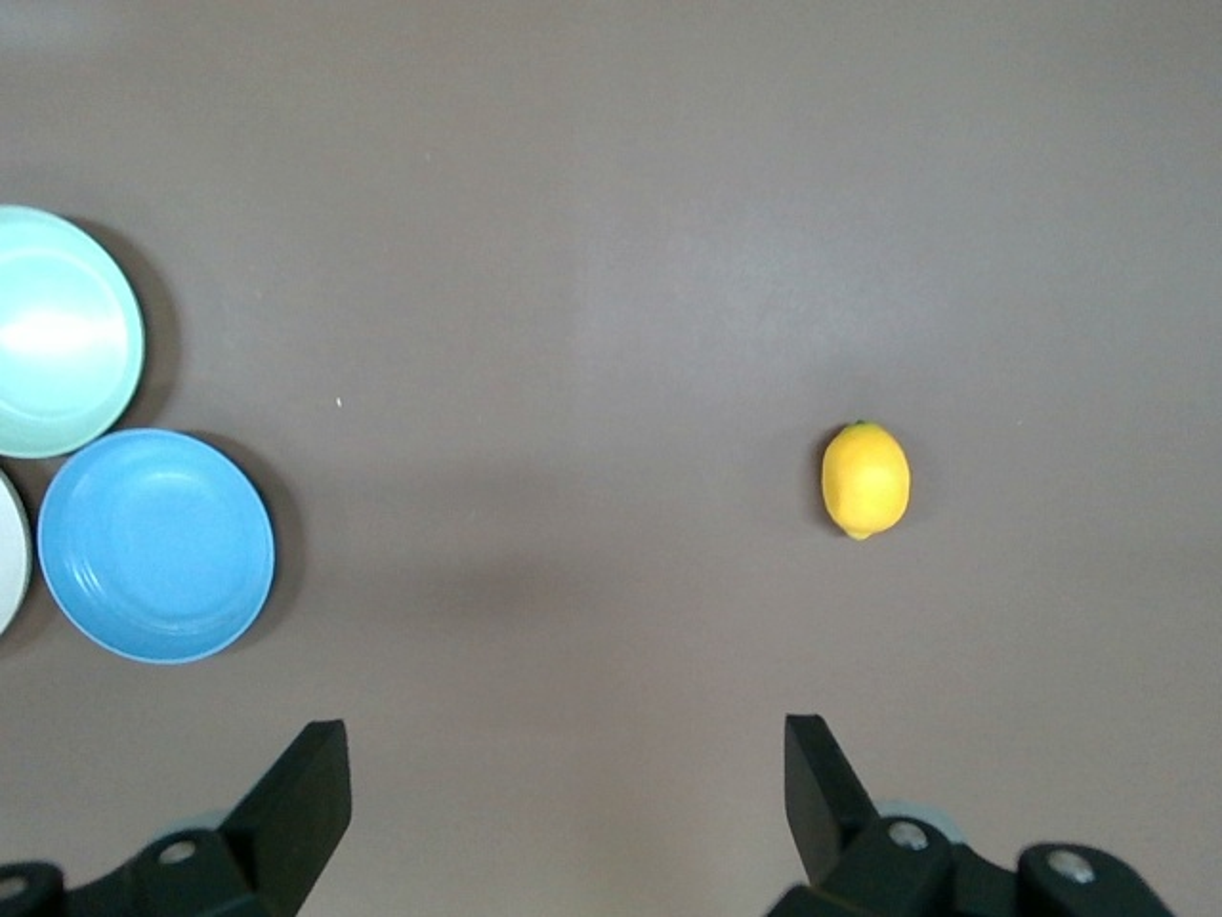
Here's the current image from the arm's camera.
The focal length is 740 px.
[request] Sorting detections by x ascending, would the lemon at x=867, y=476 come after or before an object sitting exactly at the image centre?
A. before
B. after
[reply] B.
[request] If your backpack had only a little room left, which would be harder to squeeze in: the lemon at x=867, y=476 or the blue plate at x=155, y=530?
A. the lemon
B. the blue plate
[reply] B.
